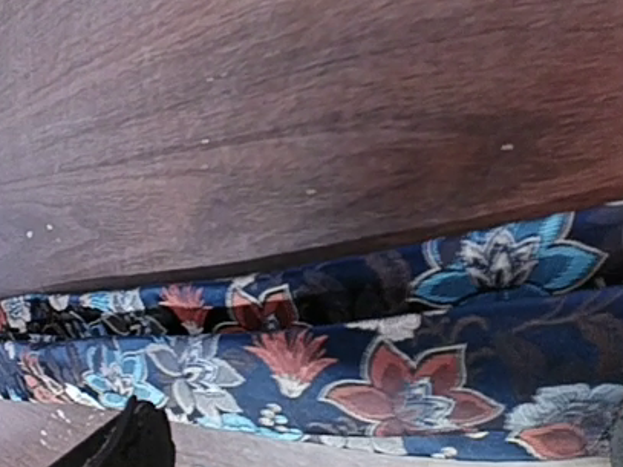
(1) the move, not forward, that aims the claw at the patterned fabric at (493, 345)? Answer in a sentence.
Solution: For the TCP to aim directly at the patterned fabric, the required in-plane correction is 0.8 in to the right and 0.7 in up.
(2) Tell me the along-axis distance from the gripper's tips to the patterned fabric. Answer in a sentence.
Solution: Ignoring sideways offset, the patterned fabric is ahead of the fingertips along the gripper's pointing direction by 0.3 in.
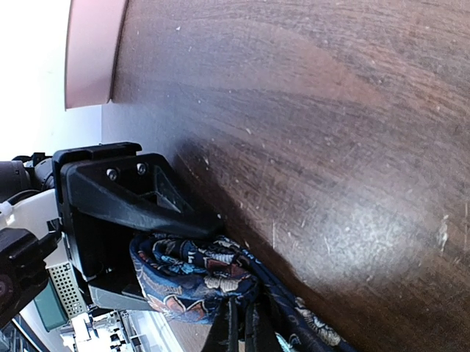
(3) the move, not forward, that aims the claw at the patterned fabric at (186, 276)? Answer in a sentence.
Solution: For the TCP to aim directly at the patterned fabric, the required in-plane correction is 0.8 in to the left and 0.7 in up.
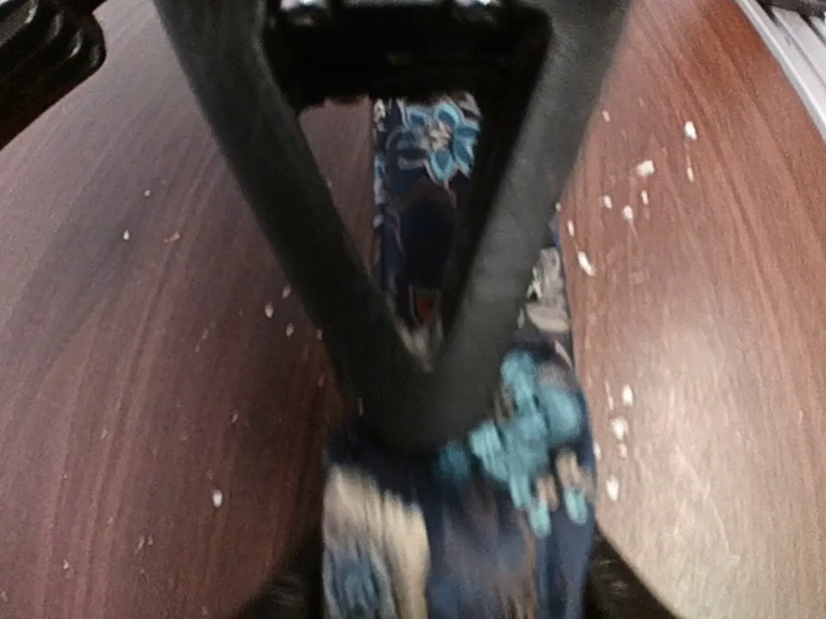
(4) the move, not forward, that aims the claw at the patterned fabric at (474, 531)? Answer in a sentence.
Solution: For the TCP to aim directly at the patterned fabric, the required in-plane correction is 0.1 in to the right and 1.0 in up.
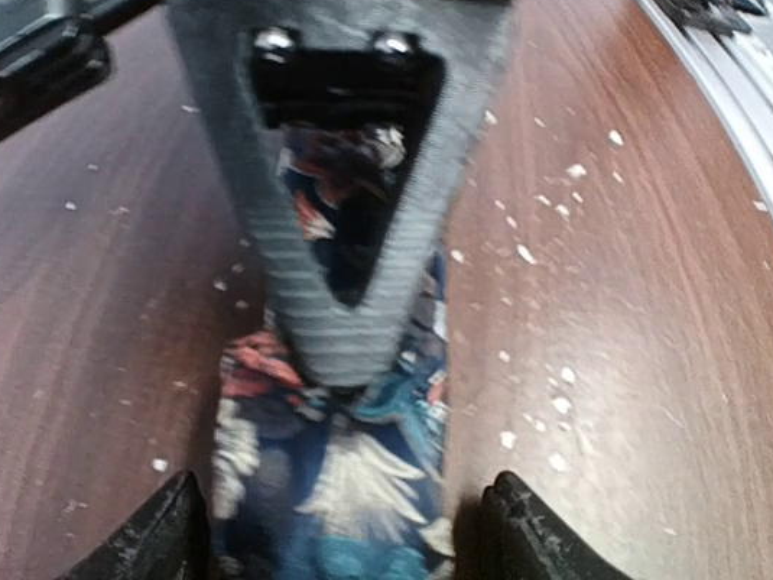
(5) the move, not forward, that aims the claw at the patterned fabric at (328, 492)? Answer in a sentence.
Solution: For the TCP to aim directly at the patterned fabric, the required in-plane correction is 0.1 in to the left and 0.6 in up.
